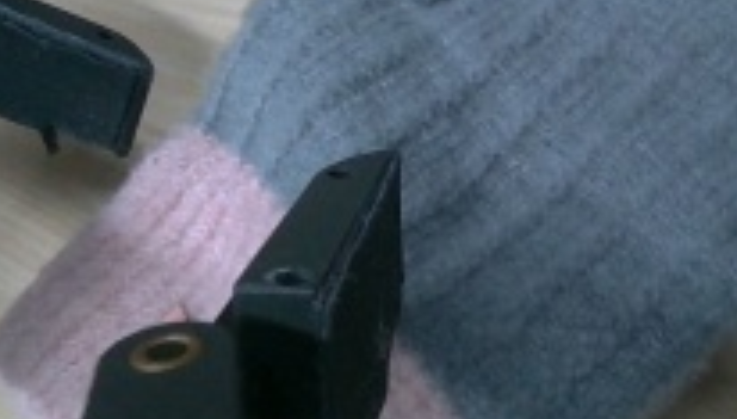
Q1. Along the viewing direction, how far away is the gloves at pixel (652, 80) in cm? A rough figure will do.
A1. 13 cm

Q2. What's the range from the camera to pixel (237, 306) in cm? A rough figure will do.
A2. 7 cm

Q3. How far back from the lens is pixel (491, 252) in cm? A rough figure will do.
A3. 13 cm

Q4. Is it more than 6 cm from the camera to pixel (395, 134)?
A4. yes

